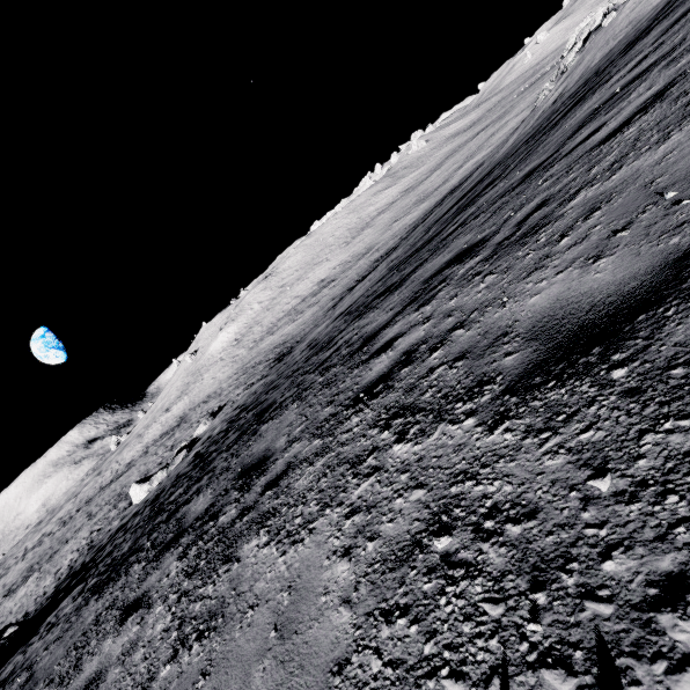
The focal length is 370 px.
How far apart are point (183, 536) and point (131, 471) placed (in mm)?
48812

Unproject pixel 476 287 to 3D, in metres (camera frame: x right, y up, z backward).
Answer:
(1.31, 0.57, -3.67)

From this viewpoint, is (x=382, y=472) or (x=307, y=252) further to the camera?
(x=307, y=252)

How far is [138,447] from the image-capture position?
6283 cm

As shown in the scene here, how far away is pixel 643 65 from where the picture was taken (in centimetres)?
615

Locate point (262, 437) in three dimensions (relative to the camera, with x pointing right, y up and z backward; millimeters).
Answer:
(-1402, -1563, -6289)

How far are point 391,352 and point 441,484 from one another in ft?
8.29

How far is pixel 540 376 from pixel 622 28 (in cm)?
1598

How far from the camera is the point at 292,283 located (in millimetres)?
69342

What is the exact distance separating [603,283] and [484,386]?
2.76ft

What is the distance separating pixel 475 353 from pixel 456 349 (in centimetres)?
31

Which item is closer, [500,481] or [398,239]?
[500,481]

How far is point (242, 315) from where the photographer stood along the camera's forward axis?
74.8 meters

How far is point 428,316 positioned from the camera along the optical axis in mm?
4172

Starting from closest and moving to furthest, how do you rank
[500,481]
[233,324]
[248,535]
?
[500,481] < [248,535] < [233,324]

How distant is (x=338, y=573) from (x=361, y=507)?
38 cm

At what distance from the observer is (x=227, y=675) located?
72.8 inches

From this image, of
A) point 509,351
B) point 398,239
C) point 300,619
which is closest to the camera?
point 300,619

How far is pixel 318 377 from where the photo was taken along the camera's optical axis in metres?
6.57

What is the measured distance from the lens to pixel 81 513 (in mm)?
49185

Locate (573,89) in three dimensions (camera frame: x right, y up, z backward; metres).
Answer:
(6.93, 7.73, -11.19)

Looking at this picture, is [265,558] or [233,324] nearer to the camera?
[265,558]

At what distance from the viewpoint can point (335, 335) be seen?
1029 cm
